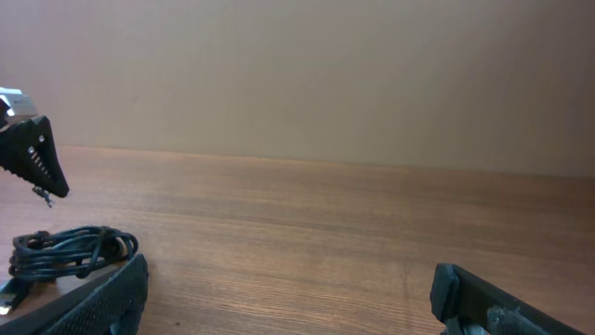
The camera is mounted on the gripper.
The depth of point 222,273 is 14 in.
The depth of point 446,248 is 15 in.
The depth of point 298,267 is 14 in.
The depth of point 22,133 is 10 in.
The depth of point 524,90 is 21 in.
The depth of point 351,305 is 12 in.
